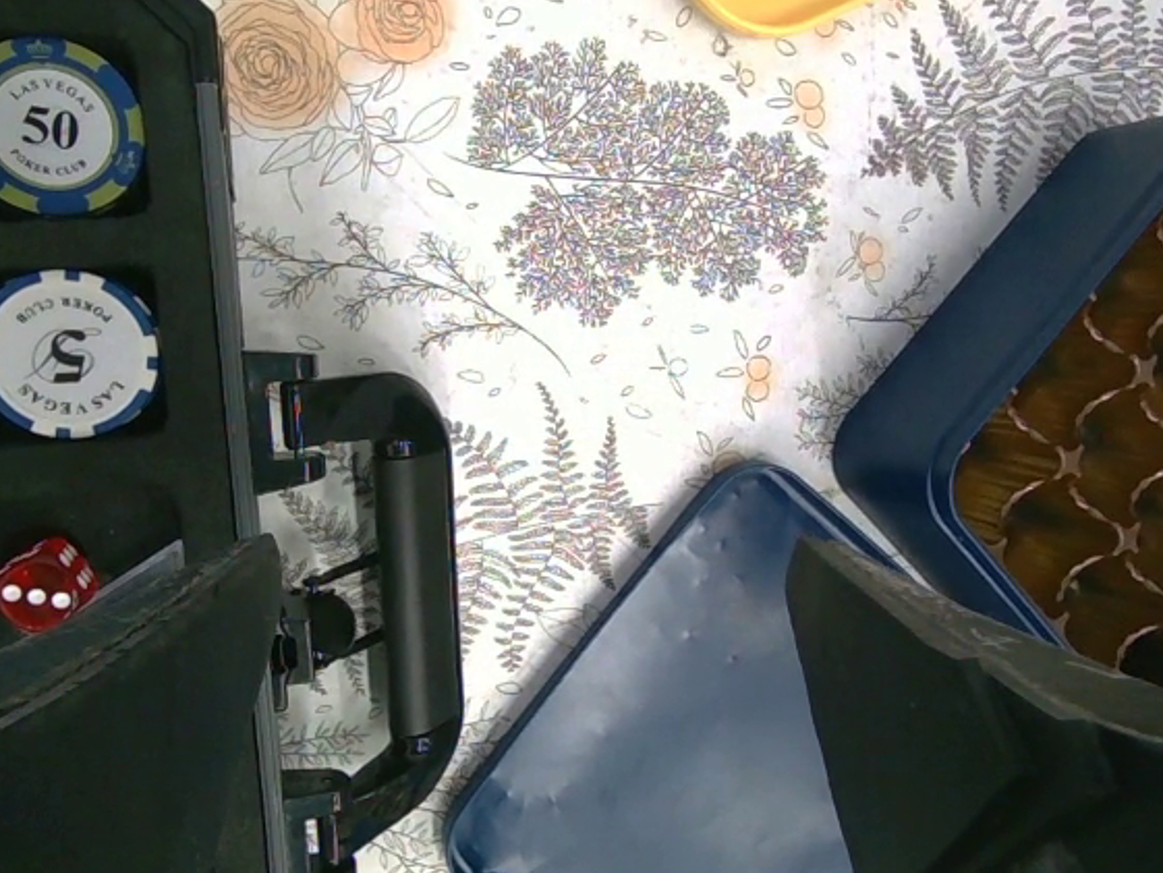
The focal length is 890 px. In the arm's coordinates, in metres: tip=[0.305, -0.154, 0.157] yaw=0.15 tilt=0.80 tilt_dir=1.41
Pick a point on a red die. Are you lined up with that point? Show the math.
Red die: at (42, 587)
Going straight down, the gripper lands at: (416, 463)
Offset right in the image ≈ -0.096 m
Offset up in the image ≈ -0.023 m
Image right, in the arm's axes = (cos(yaw), sin(yaw)) = (cos(0.15), sin(0.15)) = (0.989, 0.149)
Image up, in the arm's axes = (-sin(yaw), cos(yaw)) = (-0.149, 0.989)
Move = offset right × image right + offset up × image up = -0.096 × (0.989, 0.149) + (-0.023) × (-0.149, 0.989) = (-0.092, -0.037) m
Goal = tip + move = (0.305, -0.154) + (-0.092, -0.037) = (0.213, -0.191) m
Length of the move = √((-0.092)² + (-0.037)²) = 0.099 m
Lined up (within 0.02 m)? 0.099 ≥ 0.02, so no
